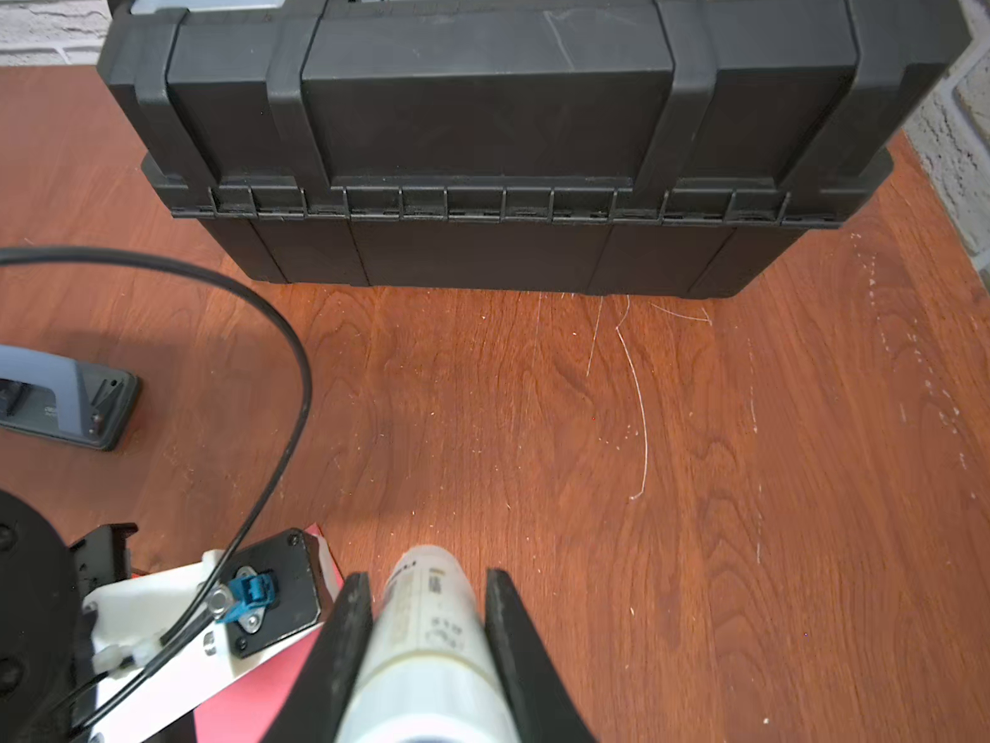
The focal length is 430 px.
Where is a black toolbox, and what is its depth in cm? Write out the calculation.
Position in the image: (561, 137)
Edges: (143, 140), (887, 140)
Apparent span = 887 − 143 = 744 px
Actual span ≈ 37.0 cm
Distance = focal length × actual span ÷ apparent span = 430 × 37.0 ÷ 744 = 21.4 cm
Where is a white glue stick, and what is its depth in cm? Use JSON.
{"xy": [426, 693], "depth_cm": 5.2}
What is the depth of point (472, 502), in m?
0.272
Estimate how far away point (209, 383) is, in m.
0.325
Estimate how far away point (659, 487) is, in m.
0.265
